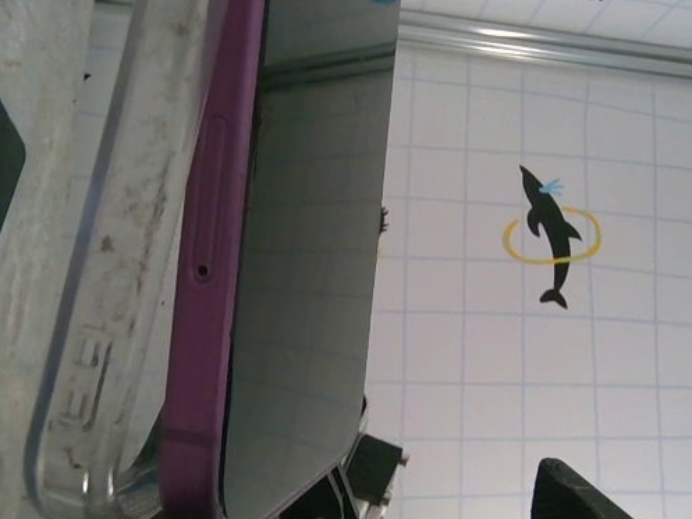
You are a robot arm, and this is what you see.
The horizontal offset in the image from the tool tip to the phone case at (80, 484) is 3.8 centimeters to the left.
